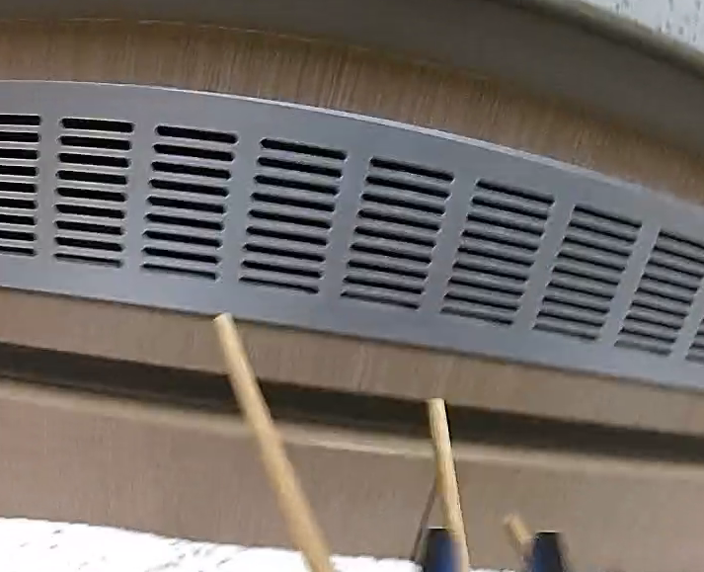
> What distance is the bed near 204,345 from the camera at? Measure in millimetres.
I can't answer that: there isn't a bed in the photo.
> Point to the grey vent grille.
384,222
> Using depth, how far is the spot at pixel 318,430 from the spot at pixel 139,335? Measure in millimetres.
approx. 85mm
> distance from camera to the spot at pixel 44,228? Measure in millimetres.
approx. 203mm
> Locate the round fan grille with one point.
I can't find the round fan grille in this picture.
